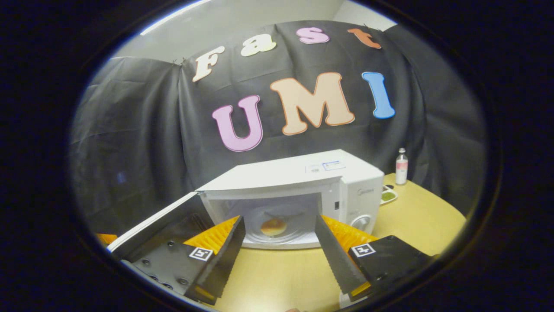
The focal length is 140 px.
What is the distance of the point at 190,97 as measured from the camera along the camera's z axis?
696mm

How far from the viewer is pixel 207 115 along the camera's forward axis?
0.706 m

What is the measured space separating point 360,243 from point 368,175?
0.612 feet

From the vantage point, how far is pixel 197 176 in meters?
0.811

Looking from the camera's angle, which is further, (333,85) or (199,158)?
(199,158)

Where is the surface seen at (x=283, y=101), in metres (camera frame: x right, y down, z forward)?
(0.030, -0.313, 0.609)

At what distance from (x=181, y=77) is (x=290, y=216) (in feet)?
3.975

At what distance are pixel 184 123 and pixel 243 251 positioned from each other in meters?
0.881

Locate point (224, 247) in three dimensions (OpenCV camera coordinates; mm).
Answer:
(-39, 74, 77)

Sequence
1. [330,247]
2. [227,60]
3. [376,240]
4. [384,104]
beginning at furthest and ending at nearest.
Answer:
[227,60] → [384,104] → [330,247] → [376,240]

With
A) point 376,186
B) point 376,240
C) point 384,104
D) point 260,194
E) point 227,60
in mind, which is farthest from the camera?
point 227,60

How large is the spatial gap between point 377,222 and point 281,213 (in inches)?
13.49

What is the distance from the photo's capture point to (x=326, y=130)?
0.616m

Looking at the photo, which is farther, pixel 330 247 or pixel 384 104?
pixel 384 104

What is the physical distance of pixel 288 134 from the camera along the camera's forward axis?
2.117ft

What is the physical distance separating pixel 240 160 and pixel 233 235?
0.643 m

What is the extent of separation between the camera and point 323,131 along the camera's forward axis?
61.9 cm

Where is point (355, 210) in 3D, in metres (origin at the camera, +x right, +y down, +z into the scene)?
(0.153, 0.114, 0.223)

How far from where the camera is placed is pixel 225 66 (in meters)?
0.615

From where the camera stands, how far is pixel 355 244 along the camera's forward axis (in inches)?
2.85

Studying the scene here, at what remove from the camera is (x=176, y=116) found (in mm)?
760

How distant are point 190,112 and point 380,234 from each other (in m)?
1.149

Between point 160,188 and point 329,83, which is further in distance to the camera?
point 160,188
